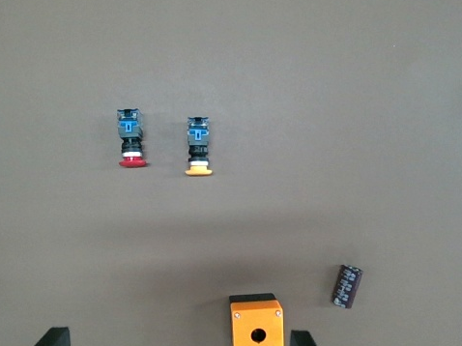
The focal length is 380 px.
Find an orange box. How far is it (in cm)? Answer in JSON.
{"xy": [258, 337], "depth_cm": 53.9}
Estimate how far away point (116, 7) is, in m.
0.533
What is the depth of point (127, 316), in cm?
58.6
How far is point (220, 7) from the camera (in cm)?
53.6
